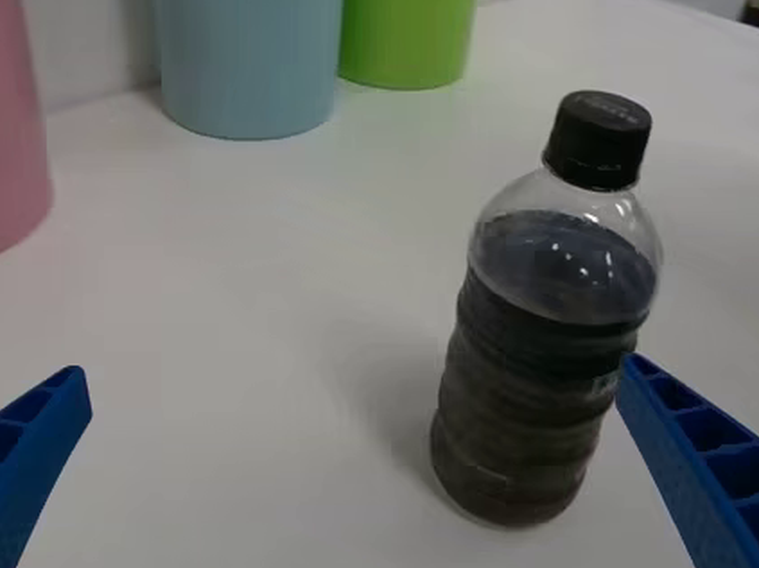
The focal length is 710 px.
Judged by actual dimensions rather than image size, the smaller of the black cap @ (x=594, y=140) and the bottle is the black cap.
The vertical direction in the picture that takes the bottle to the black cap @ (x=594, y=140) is up.
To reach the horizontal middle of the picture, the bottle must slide left.
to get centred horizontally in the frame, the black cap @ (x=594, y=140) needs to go left.
